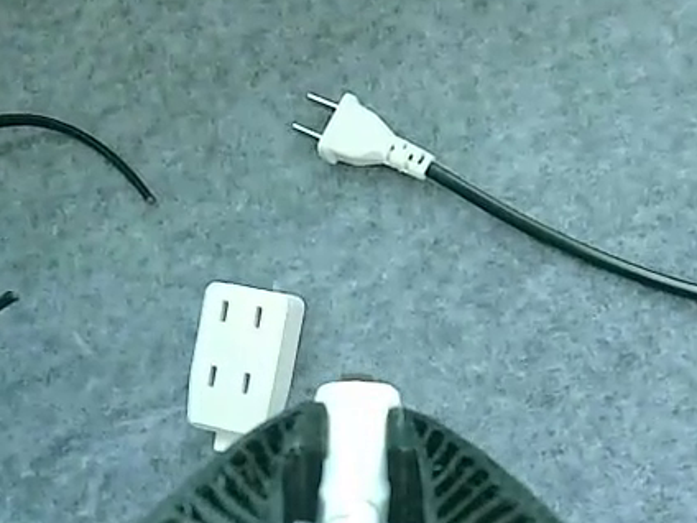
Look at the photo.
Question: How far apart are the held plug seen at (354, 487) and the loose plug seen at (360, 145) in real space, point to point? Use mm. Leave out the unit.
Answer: 167

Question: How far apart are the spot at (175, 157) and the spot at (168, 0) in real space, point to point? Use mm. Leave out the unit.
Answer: 65

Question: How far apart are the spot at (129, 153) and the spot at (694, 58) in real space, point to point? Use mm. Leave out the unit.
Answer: 211

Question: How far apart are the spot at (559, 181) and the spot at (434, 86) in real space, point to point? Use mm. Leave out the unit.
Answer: 58

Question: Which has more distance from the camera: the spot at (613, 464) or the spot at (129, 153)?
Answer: spot at (129, 153)

